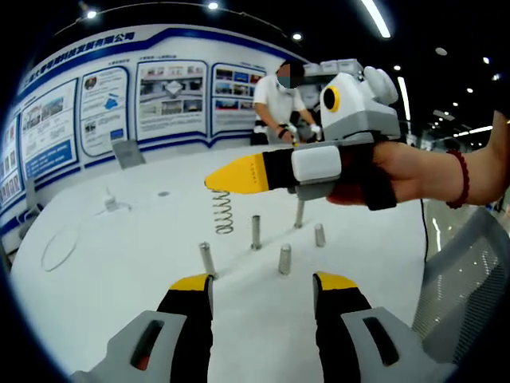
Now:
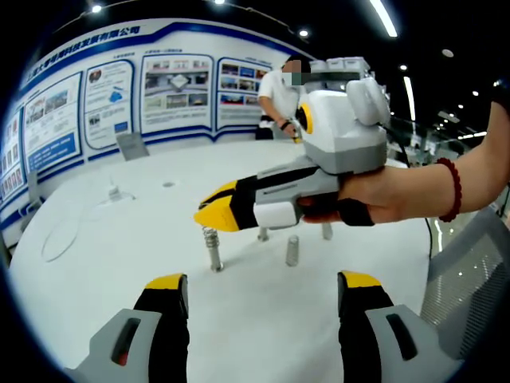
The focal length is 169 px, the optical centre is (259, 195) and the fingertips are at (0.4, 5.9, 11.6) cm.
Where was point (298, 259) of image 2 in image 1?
[290, 267]
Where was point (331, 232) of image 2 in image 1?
[324, 240]
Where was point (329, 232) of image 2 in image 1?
[322, 240]
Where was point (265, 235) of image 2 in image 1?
[258, 244]
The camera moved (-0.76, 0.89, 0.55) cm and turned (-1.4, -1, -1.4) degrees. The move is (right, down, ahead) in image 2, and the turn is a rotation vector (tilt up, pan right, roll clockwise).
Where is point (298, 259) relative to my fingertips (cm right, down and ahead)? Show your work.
Match in image 1: (290, 267)
Lens distortion: small
Without the rotation = (290, 267) rotated by (1.4, 1, 1.4) degrees = (291, 263)
Parallax in x = 291 - 298 = -7 px, too small to triangulate
Depth: about 21.8 cm
Right of the camera: about 5.3 cm
Down from the camera: about 8.8 cm
From the fingertips = (right, down, depth) - fingertips = (5.3, 8.8, 21.8) - (0.4, 5.9, 11.6) = (4.9, 2.9, 10.2) cm
Would closing now pinch that exact spot? no
